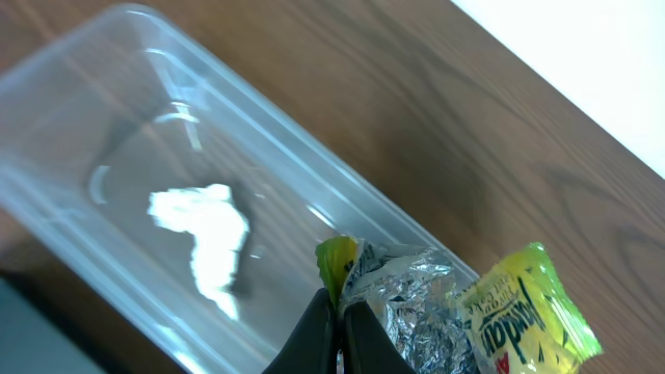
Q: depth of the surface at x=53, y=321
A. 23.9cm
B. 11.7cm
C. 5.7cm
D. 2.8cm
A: A
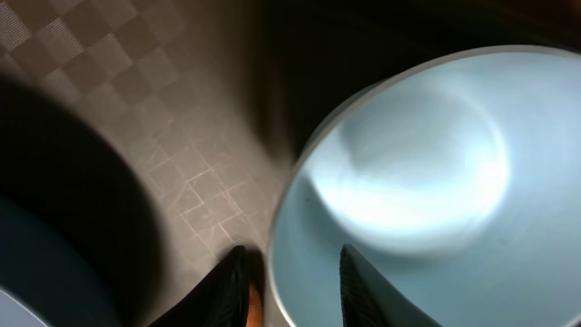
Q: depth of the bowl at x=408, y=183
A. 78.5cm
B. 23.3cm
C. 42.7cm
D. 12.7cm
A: D
